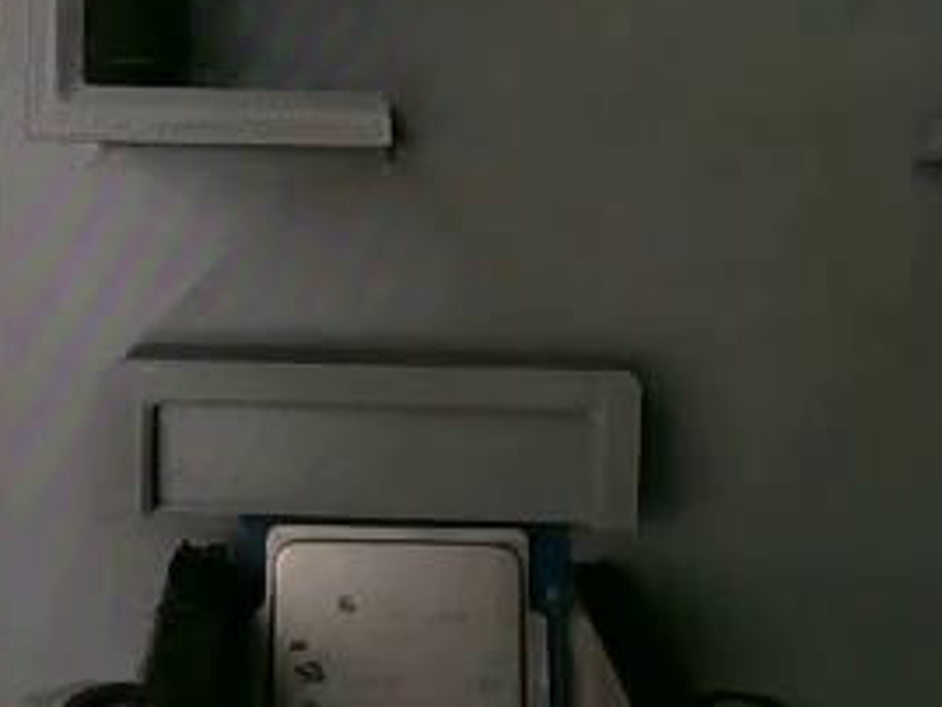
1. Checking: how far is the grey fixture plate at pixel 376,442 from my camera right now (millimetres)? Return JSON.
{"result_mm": 154}
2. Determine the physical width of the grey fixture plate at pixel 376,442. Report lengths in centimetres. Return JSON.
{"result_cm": 1.8}
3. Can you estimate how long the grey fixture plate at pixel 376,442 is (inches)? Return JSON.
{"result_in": 2.2}
